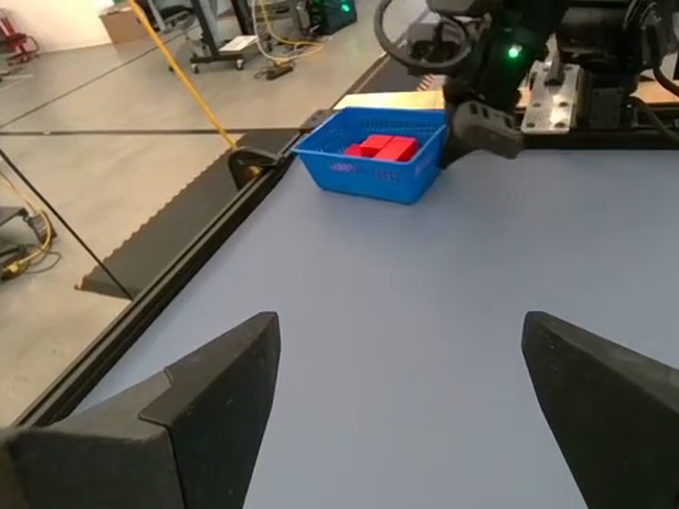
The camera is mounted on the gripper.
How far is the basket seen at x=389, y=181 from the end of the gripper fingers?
about 37.4 centimeters

